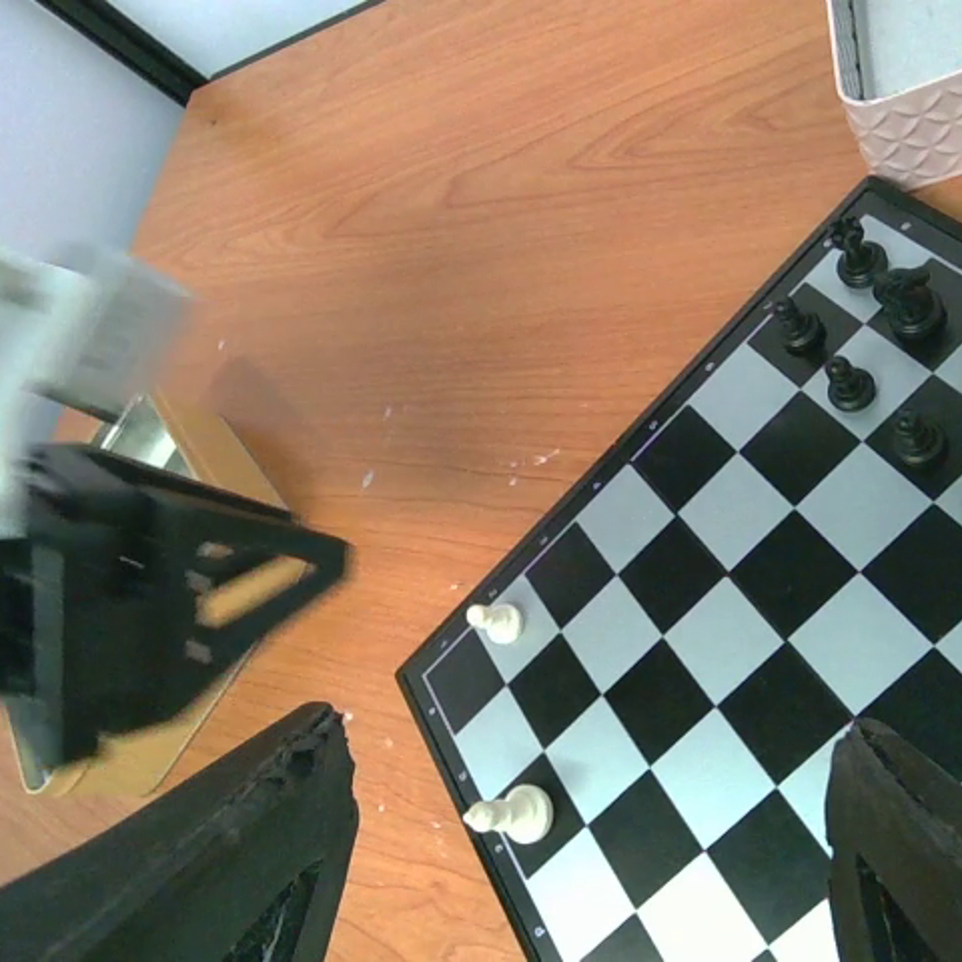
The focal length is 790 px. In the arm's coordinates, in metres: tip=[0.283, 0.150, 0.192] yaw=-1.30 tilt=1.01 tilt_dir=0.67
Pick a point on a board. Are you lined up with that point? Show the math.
Board: pixel (750, 582)
Where the gripper would land if lowered straight down: (903, 783)
Gap right in the image ≈ -0.040 m
Gap up in the image ≈ 0.065 m
Image right, in the arm's axes = (cos(yaw), sin(yaw)) = (cos(-1.30), sin(-1.30)) = (0.267, -0.964)
Image up, in the arm's axes = (-sin(yaw), cos(yaw)) = (0.964, 0.267)
Move = gap right × image right + gap up × image up = -0.040 × (0.267, -0.964) + 0.065 × (0.964, 0.267) = (0.052, 0.056) m
New position = tip + move = (0.283, 0.150) + (0.052, 0.056) = (0.335, 0.206) m
Length of the move = √(0.052² + 0.056²) = 0.076 m
Lined up (within 0.02 m)? 0.076 ≥ 0.02, so no
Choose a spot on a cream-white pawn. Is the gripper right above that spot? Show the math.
Cream-white pawn: pixel (522, 816)
Where the gripper would land if lowered straight down: (903, 783)
Gap right in the image ≈ -0.126 m
Gap up in the image ≈ -0.009 m
Image right, in the arm's axes = (cos(yaw), sin(yaw)) = (cos(-1.30), sin(-1.30)) = (0.267, -0.964)
Image up, in the arm's axes = (-sin(yaw), cos(yaw)) = (0.964, 0.267)
Move = gap right × image right + gap up × image up = -0.126 × (0.267, -0.964) + (-0.009) × (0.964, 0.267) = (-0.042, 0.119) m
New position = tip + move = (0.283, 0.150) + (-0.042, 0.119) = (0.241, 0.269) m
Length of the move = √((-0.042)² + 0.119²) = 0.126 m
Lined up (within 0.02 m)? 0.126 ≥ 0.02, so no
